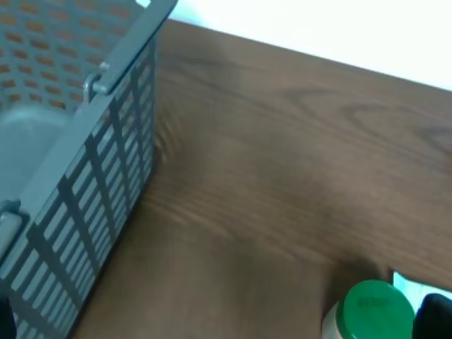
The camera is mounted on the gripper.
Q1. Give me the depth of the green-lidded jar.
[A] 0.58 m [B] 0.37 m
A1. [B]

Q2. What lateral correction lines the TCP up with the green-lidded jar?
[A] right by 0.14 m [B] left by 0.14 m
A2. [A]

